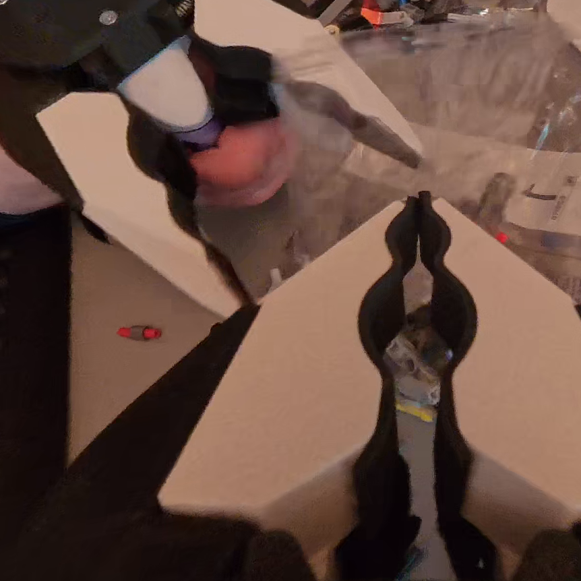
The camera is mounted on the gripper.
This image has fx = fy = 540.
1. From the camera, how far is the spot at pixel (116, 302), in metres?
0.336 m
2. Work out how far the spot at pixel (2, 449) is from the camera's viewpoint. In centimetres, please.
29.0 cm
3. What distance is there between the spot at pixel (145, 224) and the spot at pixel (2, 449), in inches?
6.7 in
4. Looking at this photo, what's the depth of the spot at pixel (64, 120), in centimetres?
19.1 cm
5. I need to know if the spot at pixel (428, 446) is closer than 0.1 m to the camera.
nope
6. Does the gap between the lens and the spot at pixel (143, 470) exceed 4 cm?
yep
